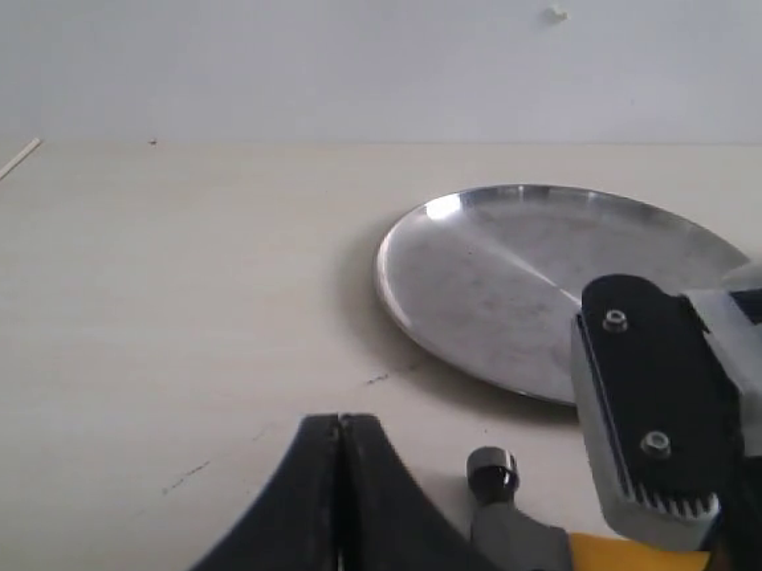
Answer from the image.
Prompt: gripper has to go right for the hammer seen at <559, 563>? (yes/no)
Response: yes

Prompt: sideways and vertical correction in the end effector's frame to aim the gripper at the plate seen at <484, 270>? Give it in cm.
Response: right 10.6 cm, down 8.2 cm

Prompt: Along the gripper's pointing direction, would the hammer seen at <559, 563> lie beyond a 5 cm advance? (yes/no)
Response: yes

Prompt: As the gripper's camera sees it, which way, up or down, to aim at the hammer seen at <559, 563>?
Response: down

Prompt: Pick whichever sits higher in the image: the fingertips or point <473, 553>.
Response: the fingertips

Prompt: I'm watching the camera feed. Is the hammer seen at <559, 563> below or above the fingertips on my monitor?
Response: below

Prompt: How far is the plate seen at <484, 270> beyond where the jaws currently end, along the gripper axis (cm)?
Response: about 34.6 cm

